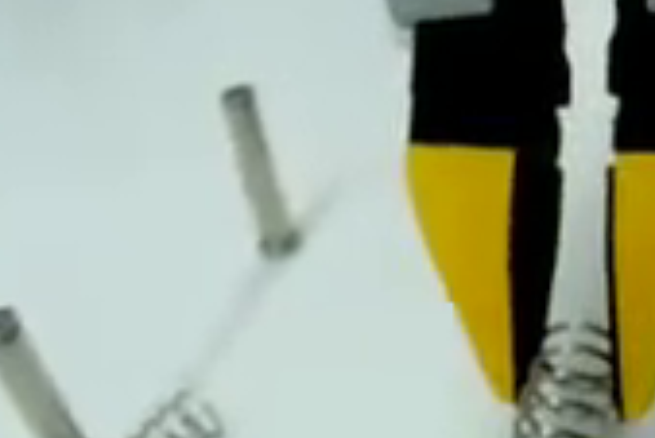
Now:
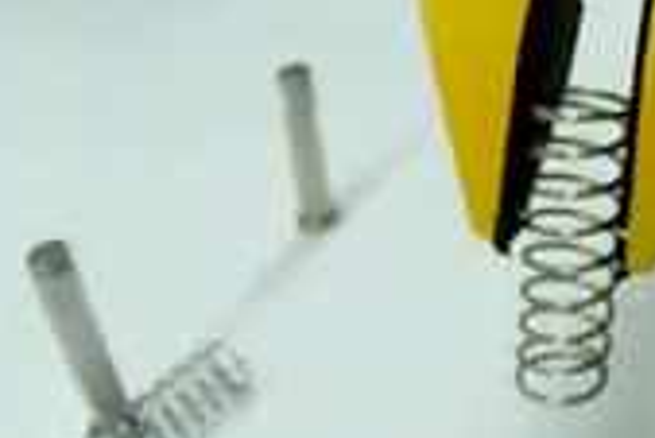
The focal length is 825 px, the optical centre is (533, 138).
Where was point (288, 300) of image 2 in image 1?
[255, 333]
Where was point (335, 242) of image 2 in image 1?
[298, 266]
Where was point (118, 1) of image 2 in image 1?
[68, 32]
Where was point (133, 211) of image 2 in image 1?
[94, 254]
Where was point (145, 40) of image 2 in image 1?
[97, 70]
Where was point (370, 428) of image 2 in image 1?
out of view
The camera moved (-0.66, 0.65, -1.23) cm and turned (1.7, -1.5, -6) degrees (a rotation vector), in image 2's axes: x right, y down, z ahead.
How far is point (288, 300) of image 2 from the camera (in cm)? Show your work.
Match in image 1: (255, 333)
Lens distortion: too large to triangulate
Estimated depth ≈ 24.2 cm
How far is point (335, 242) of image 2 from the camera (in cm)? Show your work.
Match in image 1: (298, 266)
Lens distortion: too large to triangulate
Estimated depth ≈ 27.1 cm
